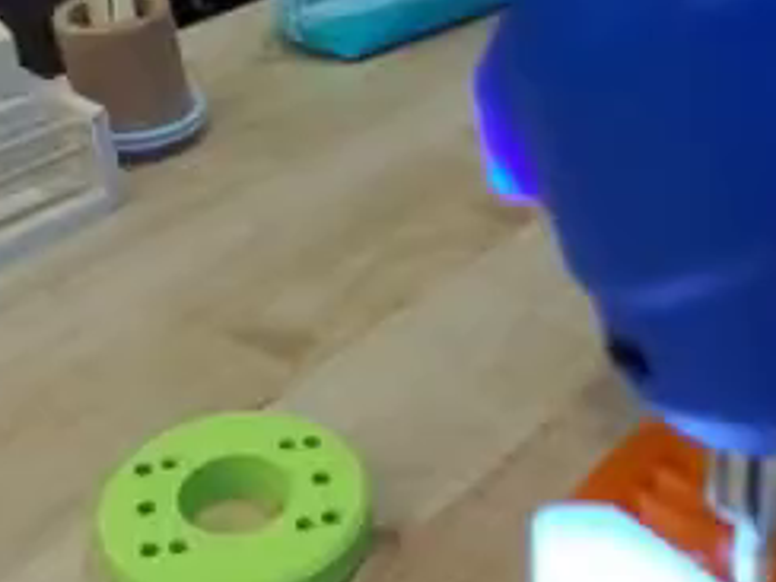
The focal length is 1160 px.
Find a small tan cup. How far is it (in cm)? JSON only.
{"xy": [122, 58], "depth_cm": 57.6}
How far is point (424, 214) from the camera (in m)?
0.566
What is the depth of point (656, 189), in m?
0.086
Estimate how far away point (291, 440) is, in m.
0.405
